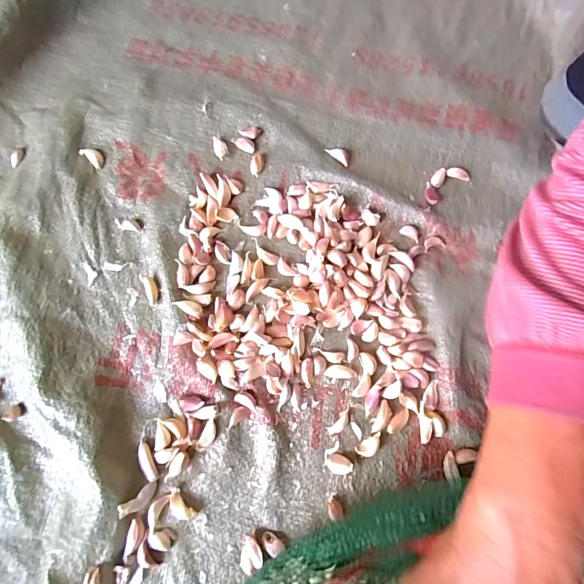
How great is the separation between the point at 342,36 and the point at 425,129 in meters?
0.149

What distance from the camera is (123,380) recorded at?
35.1cm

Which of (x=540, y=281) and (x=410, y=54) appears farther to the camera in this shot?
(x=410, y=54)

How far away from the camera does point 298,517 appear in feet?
1.082

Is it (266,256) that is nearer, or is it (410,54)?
(266,256)

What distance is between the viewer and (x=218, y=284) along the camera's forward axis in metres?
0.373

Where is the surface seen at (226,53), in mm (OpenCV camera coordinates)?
(-72, -264, 432)

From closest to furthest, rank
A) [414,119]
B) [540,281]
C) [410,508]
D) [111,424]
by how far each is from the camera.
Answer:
[540,281], [410,508], [111,424], [414,119]

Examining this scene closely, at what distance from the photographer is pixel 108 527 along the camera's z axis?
310mm

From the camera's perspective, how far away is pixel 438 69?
1.410 feet

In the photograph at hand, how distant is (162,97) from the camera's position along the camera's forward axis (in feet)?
1.351

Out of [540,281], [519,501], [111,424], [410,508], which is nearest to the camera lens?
[519,501]

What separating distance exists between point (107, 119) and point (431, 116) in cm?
34.1

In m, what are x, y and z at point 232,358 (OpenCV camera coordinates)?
(-0.054, 0.059, 0.349)

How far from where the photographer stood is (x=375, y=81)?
0.433 meters

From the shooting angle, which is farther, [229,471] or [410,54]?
[410,54]

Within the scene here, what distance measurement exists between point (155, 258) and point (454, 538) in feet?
1.041

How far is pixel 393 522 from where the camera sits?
0.282 meters

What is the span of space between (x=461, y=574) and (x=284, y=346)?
205 mm

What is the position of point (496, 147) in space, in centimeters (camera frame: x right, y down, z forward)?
(21.5, -15.2, 41.0)

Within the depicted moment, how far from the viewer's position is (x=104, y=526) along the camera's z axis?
0.308 meters

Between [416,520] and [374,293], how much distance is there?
185 millimetres

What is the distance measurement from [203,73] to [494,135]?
320 millimetres
